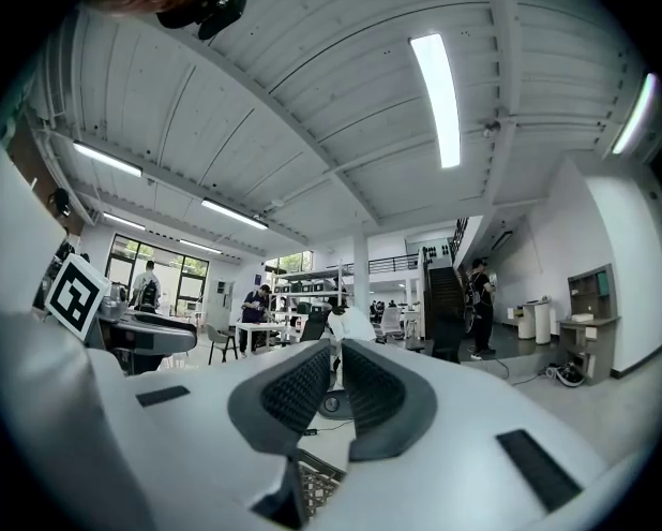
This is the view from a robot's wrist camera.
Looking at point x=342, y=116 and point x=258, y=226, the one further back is point x=258, y=226.
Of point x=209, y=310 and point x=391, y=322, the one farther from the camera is point x=209, y=310.
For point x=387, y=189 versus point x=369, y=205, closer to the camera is point x=387, y=189.
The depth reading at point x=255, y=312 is 3.45 m.
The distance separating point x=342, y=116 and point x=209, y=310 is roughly 6.55 m.
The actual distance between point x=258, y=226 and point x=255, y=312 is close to 1.92 m.
